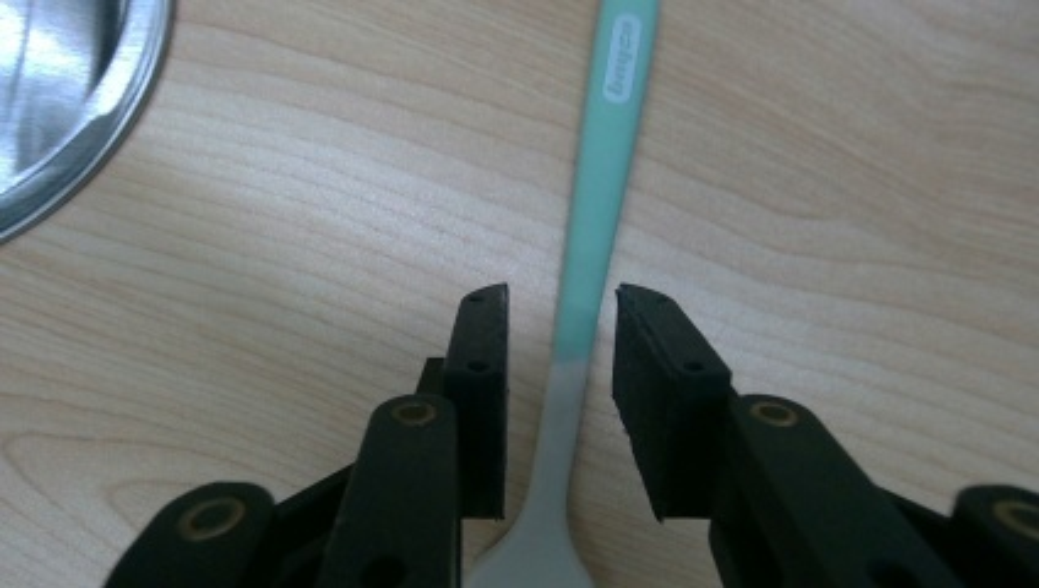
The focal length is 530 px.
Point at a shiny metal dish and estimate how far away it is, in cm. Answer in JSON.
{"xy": [82, 45], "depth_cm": 13.7}
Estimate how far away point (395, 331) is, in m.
0.133
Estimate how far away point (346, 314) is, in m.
0.133
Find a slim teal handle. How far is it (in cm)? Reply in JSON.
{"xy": [621, 55], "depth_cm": 13.7}
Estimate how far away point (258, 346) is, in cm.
13.2
